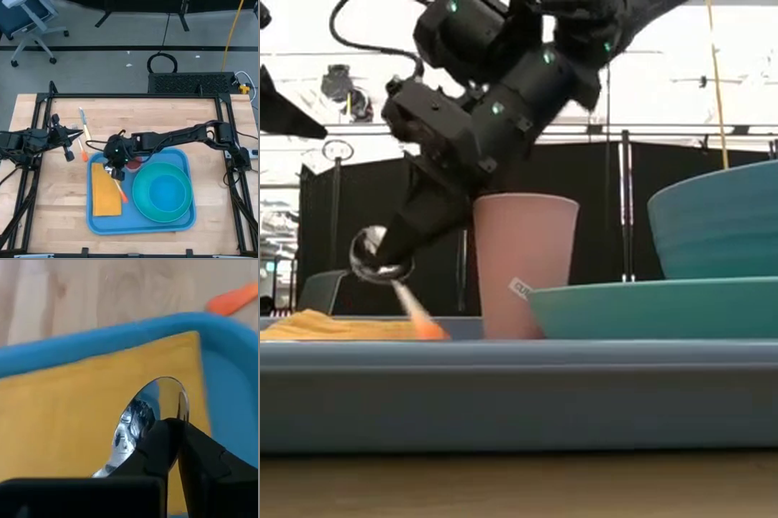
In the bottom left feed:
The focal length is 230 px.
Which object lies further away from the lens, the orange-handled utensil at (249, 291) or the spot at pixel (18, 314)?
Measured from the camera, the farther of the orange-handled utensil at (249, 291) and the spot at pixel (18, 314) is the spot at pixel (18, 314).
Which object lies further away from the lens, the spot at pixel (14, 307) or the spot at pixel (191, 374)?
Measured from the camera, the farther of the spot at pixel (14, 307) and the spot at pixel (191, 374) is the spot at pixel (14, 307).
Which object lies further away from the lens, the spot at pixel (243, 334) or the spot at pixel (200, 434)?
Measured from the camera, the farther of the spot at pixel (243, 334) and the spot at pixel (200, 434) is the spot at pixel (243, 334).
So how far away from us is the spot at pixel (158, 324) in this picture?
Measured from the camera, the spot at pixel (158, 324) is 6.5 in away.
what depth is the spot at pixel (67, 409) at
Measured from the camera, the spot at pixel (67, 409) is 6.8 in away.
